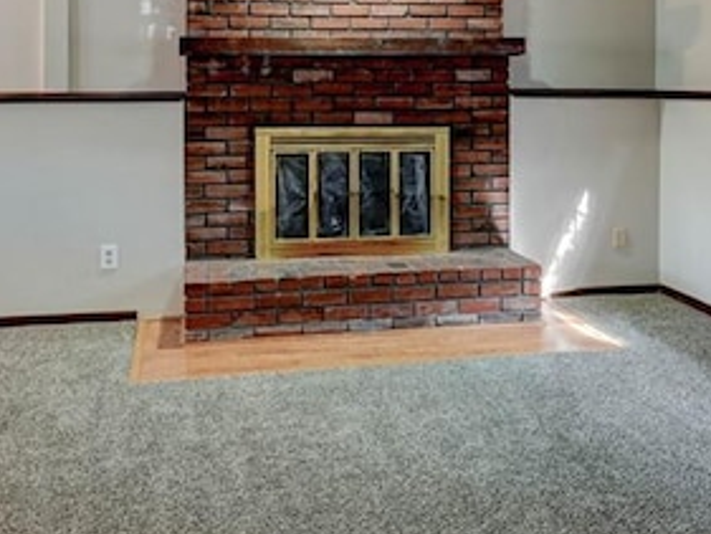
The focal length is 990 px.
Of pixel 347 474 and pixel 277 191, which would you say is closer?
pixel 347 474

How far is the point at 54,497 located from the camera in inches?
113

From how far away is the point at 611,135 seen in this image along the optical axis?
529 centimetres

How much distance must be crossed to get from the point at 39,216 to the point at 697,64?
11.0 ft

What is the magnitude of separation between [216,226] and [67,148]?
2.62 feet

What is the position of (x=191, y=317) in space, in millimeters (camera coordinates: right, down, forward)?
(-728, 217, 4562)

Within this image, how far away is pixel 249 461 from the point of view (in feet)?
10.1

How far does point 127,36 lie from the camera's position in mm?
4930

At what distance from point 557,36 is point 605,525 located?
10.9 feet

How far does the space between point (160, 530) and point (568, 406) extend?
1515 millimetres

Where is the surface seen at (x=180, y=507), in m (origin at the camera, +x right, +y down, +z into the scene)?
(-0.46, 0.64, 2.78)

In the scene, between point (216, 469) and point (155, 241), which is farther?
point (155, 241)

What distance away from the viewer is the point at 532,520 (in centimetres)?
261

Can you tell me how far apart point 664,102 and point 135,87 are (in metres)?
2.79

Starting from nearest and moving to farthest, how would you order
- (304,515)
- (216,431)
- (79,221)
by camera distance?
(304,515), (216,431), (79,221)

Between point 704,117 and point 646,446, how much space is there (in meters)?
2.37

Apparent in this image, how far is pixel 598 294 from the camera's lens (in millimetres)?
5368

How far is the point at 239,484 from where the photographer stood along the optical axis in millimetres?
2914

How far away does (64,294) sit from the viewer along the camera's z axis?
16.2 feet

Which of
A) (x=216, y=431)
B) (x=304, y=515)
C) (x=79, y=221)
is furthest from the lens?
(x=79, y=221)

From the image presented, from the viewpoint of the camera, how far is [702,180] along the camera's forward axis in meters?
4.93

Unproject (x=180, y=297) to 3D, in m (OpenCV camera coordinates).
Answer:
(-0.86, 0.14, 5.04)

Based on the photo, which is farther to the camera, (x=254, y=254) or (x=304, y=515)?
(x=254, y=254)
